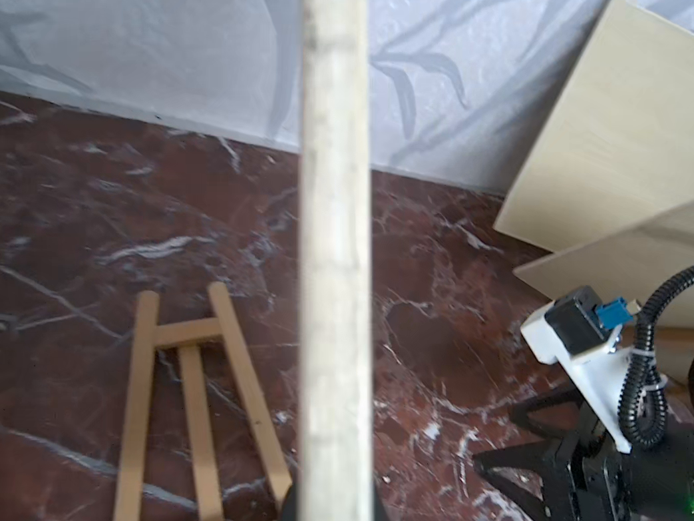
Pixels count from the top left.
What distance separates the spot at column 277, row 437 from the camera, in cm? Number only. 45.1
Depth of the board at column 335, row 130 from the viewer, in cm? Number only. 6.3
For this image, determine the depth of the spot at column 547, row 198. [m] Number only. 0.635
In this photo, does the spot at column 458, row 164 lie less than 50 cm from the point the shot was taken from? No
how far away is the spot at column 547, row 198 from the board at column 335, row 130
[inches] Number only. 25.2
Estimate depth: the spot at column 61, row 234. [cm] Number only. 47.4
